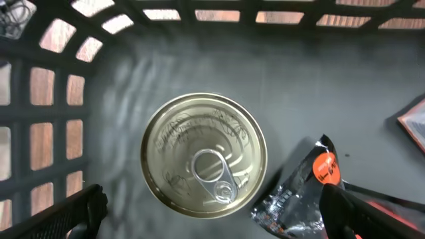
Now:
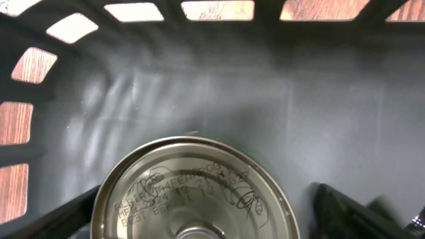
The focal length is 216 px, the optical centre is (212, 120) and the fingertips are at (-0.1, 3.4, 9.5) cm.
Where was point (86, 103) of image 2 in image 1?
[118, 78]
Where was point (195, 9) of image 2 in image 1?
[202, 14]
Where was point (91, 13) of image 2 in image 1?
[133, 14]
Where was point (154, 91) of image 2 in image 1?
[169, 69]
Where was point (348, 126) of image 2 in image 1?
[299, 92]
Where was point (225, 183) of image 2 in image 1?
[223, 121]
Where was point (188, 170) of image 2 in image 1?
[201, 115]
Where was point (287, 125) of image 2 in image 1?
[261, 91]
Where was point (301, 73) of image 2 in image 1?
[269, 57]
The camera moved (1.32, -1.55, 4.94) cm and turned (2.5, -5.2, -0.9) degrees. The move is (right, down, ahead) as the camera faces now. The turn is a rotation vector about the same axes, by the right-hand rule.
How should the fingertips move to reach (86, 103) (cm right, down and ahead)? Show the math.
Match in image 1: (118, 78)
Lens distortion: small
Without the rotation = (118, 78) rotated by (-2.5, 5.2, 0.9) degrees = (142, 88)
Shift in x = 142 - 86 = 56 px
Pixels from centre = 142 - 212 = -70 px
Depth = (focal length * move right - pixels from centre * move ahead) / shift = (216 * 1.32 - (-70) * 4.94) / 56 = (285.12 - (-345.8)) / 56 = 630.92 / 56 = 11.3 cm
Right of the camera = (x - centre x) * depth / focal length = (86 - 212) * 11.3 / 216 = -6.6 cm
Down from the camera = (y - centre y) * depth / focal length = (103 - 120) * 11.3 / 216 = -0.9 cm
From the fingertips = (right, down, depth) - fingertips = (-6.6, -0.9, 11.3) - (-0.1, 3.4, 9.5) = (-6.5, -4.3, 1.8) cm
Would the fingertips close on that exact spot? no
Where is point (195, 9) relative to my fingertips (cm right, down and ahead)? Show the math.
Match in image 1: (202, 14)
Lens distortion: small
Without the rotation = (202, 14) rotated by (-2.5, 5.2, 0.9) degrees = (223, 25)
Shift in x = 223 - 195 = 28 px
Pixels from centre = 223 - 212 = 11 px
Depth = (focal length * move right - pixels from centre * move ahead) / shift = (216 * 1.32 - 11 * 4.94) / 28 = (285.12 - 54.34) / 28 = 230.78 / 28 = 8.2 cm
Right of the camera = (x - centre x) * depth / focal length = (195 - 212) * 8.2 / 216 = -0.6 cm
Down from the camera = (y - centre y) * depth / focal length = (9 - 120) * 8.2 / 216 = -4.2 cm
From the fingertips = (right, down, depth) - fingertips = (-0.6, -4.2, 8.2) - (-0.1, 3.4, 9.5) = (-0.5, -7.6, -1.3) cm
Would the fingertips close on that exact spot? no
